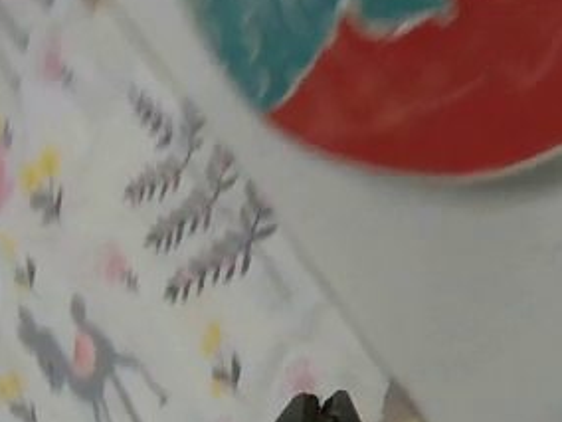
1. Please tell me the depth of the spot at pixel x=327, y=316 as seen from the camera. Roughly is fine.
12 in
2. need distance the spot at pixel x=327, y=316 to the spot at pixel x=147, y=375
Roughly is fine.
5 in
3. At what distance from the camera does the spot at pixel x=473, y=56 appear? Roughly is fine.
10 in
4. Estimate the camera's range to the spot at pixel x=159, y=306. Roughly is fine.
14 in
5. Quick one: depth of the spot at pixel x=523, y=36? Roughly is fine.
9 in
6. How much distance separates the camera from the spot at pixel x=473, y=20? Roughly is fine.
10 in
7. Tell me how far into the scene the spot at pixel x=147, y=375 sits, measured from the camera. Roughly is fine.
15 in
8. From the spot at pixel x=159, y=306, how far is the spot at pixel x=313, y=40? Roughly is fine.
6 in
